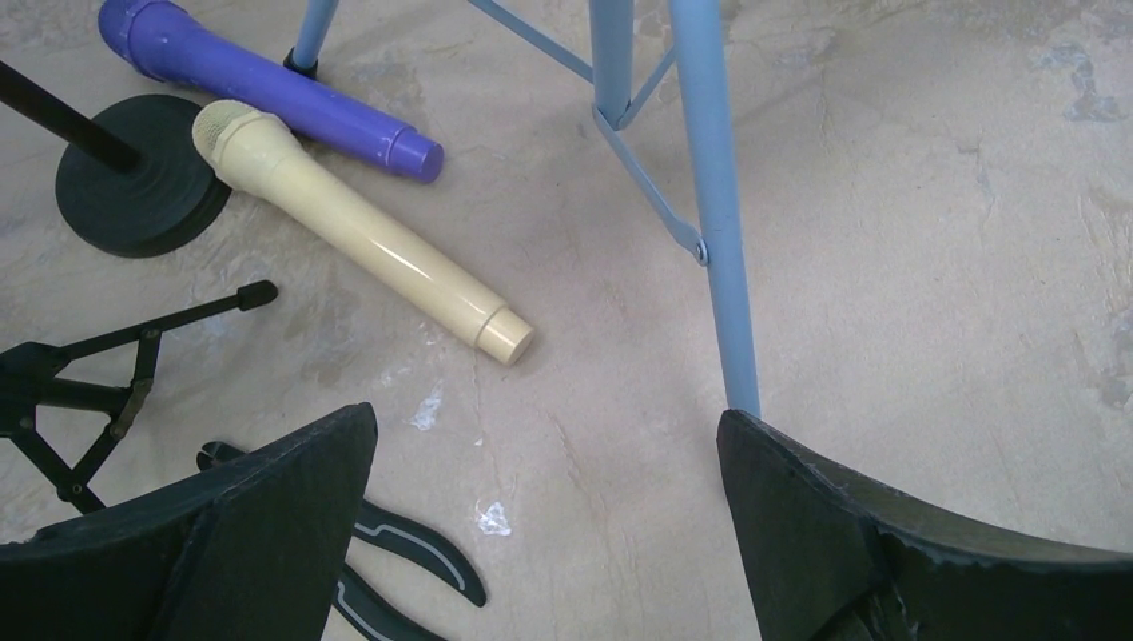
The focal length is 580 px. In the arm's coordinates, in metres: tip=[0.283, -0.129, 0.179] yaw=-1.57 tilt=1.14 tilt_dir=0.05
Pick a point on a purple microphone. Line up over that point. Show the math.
Purple microphone: at (147, 27)
Spot straight below the gripper: (588, 461)
Error right in the picture: about -0.267 m
Error up in the picture: about 0.254 m
Picture right, in the arm's axes = (cos(yaw), sin(yaw)) = (cos(-1.57), sin(-1.57)) = (0.001, -1.000)
Picture up, in the arm's axes = (-sin(yaw), cos(yaw)) = (1.000, 0.001)
Move = error right * picture right + error up * picture up = -0.267 * (0.001, -1.000) + 0.254 * (1.000, 0.001) = (0.254, 0.267) m
New position = tip + move = (0.283, -0.129) + (0.254, 0.267) = (0.537, 0.138) m
Length of the move = sqrt(0.254^2 + 0.267^2) = 0.369 m
Lined up to begin with (within 0.02 m)? 0.369 >= 0.02, so no
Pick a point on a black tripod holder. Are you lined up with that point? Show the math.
Black tripod holder: at (34, 363)
Spot straight below the gripper: (588, 461)
Error right in the picture: about -0.244 m
Error up in the picture: about 0.036 m
Picture right, in the arm's axes = (cos(yaw), sin(yaw)) = (cos(-1.57), sin(-1.57)) = (0.001, -1.000)
Picture up, in the arm's axes = (-sin(yaw), cos(yaw)) = (1.000, 0.001)
Move = error right * picture right + error up * picture up = -0.244 * (0.001, -1.000) + 0.036 * (1.000, 0.001) = (0.036, 0.244) m
New position = tip + move = (0.283, -0.129) + (0.036, 0.244) = (0.319, 0.115) m
Length of the move = sqrt(0.036^2 + 0.244^2) = 0.247 m
Lined up (within 0.02 m)? 0.247 >= 0.02, so no
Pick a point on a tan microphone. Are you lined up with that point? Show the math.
Tan microphone: at (246, 143)
Spot straight below the gripper: (588, 461)
Error right in the picture: about -0.192 m
Error up in the picture: about 0.172 m
Picture right, in the arm's axes = (cos(yaw), sin(yaw)) = (cos(-1.57), sin(-1.57)) = (0.001, -1.000)
Picture up, in the arm's axes = (-sin(yaw), cos(yaw)) = (1.000, 0.001)
Move = error right * picture right + error up * picture up = -0.192 * (0.001, -1.000) + 0.172 * (1.000, 0.001) = (0.172, 0.192) m
New position = tip + move = (0.283, -0.129) + (0.172, 0.192) = (0.455, 0.063) m
Length of the move = sqrt(0.172^2 + 0.192^2) = 0.258 m
Lined up (within 0.02 m)? 0.258 >= 0.02, so no
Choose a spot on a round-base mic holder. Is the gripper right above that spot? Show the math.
Round-base mic holder: at (139, 210)
Spot straight below the gripper: (588, 461)
Error right in the picture: about -0.273 m
Error up in the picture: about 0.146 m
Picture right, in the arm's axes = (cos(yaw), sin(yaw)) = (cos(-1.57), sin(-1.57)) = (0.001, -1.000)
Picture up, in the arm's axes = (-sin(yaw), cos(yaw)) = (1.000, 0.001)
Move = error right * picture right + error up * picture up = -0.273 * (0.001, -1.000) + 0.146 * (1.000, 0.001) = (0.146, 0.273) m
New position = tip + move = (0.283, -0.129) + (0.146, 0.273) = (0.429, 0.144) m
Length of the move = sqrt(0.146^2 + 0.273^2) = 0.310 m
Lined up (within 0.02 m)? 0.310 >= 0.02, so no
